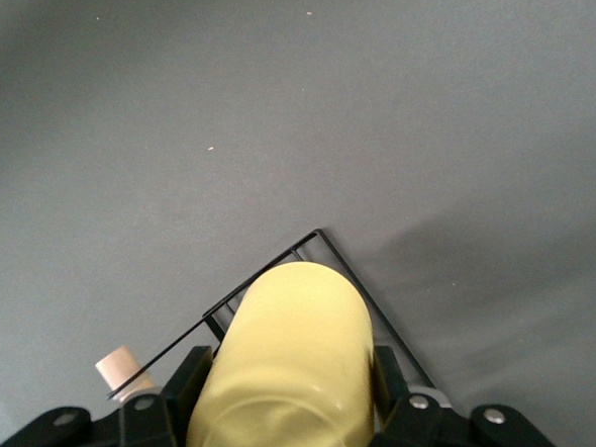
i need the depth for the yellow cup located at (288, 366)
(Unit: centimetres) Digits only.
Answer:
12.0
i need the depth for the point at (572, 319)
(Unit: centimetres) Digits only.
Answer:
28.2
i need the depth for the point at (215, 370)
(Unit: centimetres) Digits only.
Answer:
13.1
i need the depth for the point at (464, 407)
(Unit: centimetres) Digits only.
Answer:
30.9
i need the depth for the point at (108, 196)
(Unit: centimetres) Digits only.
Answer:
36.0
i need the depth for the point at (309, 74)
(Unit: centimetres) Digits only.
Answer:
30.3
